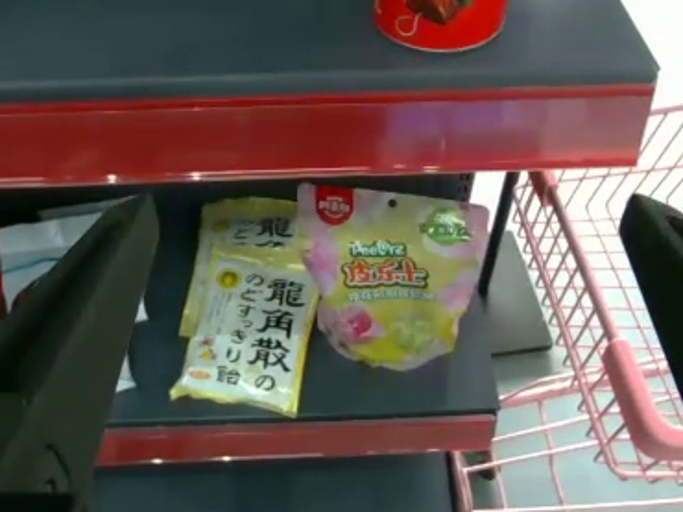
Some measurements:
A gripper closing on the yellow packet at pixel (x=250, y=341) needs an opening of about 117 mm.
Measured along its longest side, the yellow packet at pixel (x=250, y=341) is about 179 mm.
